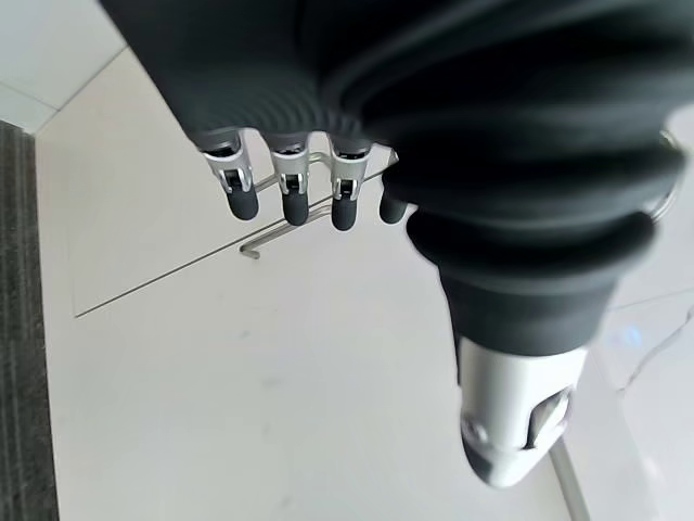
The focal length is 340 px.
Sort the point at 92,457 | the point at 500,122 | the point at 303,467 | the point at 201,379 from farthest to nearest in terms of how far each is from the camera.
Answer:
the point at 92,457, the point at 201,379, the point at 303,467, the point at 500,122

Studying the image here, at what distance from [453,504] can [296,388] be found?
0.597ft

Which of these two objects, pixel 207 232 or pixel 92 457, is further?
pixel 92 457

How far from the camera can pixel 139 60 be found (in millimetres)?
60

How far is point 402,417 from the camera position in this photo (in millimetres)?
312

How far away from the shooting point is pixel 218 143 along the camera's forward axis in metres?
0.12

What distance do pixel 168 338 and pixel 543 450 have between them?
48.4 centimetres

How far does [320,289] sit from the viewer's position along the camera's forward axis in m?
0.36

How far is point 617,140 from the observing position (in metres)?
0.04

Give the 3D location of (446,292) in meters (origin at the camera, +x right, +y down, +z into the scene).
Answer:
(0.018, 0.002, 0.066)

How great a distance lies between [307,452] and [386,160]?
31.3 cm

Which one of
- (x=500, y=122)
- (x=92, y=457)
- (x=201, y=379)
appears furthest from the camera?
(x=92, y=457)

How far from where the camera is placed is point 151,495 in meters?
0.44

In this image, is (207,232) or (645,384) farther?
(207,232)

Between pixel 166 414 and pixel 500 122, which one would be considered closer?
pixel 500 122

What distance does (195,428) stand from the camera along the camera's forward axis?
421mm

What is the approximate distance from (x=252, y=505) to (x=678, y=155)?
45.0 cm

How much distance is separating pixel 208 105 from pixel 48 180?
802mm

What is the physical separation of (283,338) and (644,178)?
0.36m

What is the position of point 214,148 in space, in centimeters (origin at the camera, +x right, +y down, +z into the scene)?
(-5.1, -5.0, 12.5)

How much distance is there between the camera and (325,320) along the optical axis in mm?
356

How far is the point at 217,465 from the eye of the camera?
40.1 cm

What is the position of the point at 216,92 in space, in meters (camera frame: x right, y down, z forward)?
(-0.027, -0.038, 0.068)
